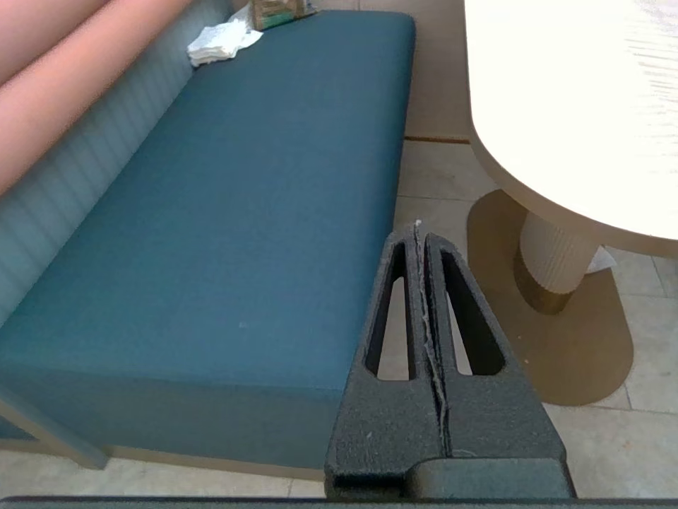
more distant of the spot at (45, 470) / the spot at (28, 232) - The spot at (45, 470).
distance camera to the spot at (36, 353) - 575 mm.
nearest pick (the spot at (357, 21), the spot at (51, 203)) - The spot at (51, 203).
